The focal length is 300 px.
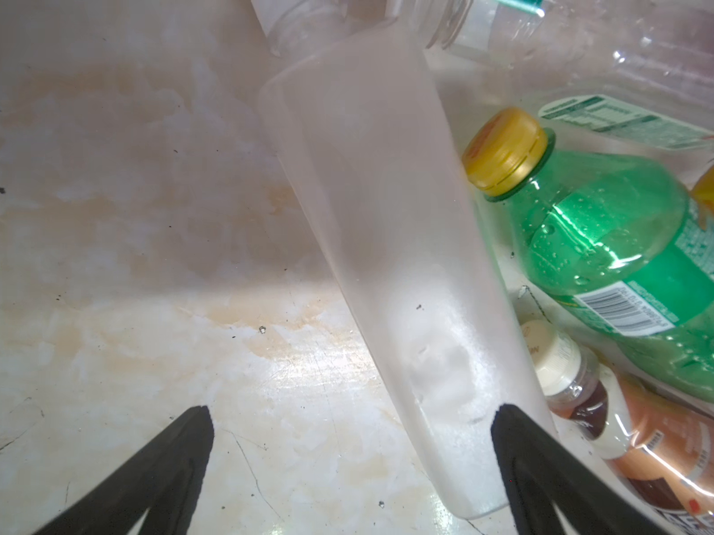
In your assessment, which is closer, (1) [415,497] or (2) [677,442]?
(2) [677,442]

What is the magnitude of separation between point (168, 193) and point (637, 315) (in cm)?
20.0

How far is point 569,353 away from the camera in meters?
0.147

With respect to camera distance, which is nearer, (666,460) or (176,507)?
(176,507)

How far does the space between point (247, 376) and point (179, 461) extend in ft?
0.268

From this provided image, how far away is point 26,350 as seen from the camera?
144mm

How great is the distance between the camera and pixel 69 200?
0.133m

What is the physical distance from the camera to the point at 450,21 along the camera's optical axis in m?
0.104

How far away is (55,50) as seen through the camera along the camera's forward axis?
0.121 metres

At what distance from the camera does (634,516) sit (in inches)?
2.35

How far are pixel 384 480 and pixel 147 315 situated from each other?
0.158 m

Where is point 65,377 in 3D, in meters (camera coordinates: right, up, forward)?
(-0.147, -0.051, 0.149)

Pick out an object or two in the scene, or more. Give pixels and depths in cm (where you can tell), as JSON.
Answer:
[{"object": "brown-labelled bottle", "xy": [681, 462], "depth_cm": 14.1}, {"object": "frosted clear bottle", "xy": [390, 259]}, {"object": "green bottle", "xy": [640, 277], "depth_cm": 10.7}]

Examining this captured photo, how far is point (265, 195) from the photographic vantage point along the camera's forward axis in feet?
0.469

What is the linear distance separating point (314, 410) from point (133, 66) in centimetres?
17.9

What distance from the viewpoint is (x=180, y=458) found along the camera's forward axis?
8.1 centimetres

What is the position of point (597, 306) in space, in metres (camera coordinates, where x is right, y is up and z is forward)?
(0.092, -0.014, 0.117)

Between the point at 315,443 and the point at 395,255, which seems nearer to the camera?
the point at 395,255
